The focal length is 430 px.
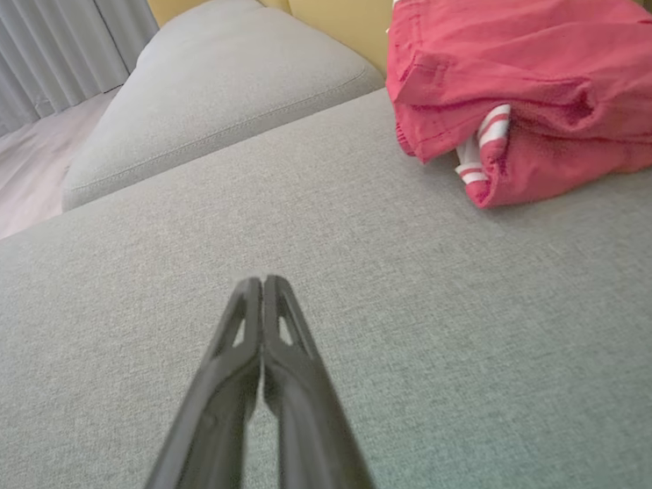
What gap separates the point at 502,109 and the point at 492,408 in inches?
5.73

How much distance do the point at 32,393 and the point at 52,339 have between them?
39 mm

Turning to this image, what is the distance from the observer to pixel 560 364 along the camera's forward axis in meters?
0.175

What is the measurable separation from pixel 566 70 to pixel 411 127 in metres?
0.079

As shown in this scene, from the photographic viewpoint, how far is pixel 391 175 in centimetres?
29.5

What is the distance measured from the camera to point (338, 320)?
0.208 metres

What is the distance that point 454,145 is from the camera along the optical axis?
25.3 cm

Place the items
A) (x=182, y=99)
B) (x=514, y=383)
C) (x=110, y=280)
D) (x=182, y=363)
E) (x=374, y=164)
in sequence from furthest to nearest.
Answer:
(x=182, y=99) > (x=374, y=164) > (x=110, y=280) > (x=182, y=363) > (x=514, y=383)

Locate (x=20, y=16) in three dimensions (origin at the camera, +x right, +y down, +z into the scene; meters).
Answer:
(-2.311, -1.754, 2.983)

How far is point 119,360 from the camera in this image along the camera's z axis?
0.704 ft

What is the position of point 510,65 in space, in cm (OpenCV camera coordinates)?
(9.7, -9.6, 25.0)

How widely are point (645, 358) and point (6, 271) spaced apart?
420mm

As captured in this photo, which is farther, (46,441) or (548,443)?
(46,441)

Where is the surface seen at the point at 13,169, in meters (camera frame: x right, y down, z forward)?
(-1.784, -0.434, 2.242)

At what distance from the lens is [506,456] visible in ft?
0.505

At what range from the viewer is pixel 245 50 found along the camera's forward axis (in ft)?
2.830

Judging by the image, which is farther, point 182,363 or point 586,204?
point 586,204

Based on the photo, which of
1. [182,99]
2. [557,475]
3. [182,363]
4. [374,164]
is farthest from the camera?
[182,99]

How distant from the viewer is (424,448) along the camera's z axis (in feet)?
0.525

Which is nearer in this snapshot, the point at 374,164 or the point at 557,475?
the point at 557,475

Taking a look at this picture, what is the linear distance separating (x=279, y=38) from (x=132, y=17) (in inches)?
120.24

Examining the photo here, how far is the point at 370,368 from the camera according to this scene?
0.186 meters

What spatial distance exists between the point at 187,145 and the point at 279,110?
14.7 centimetres
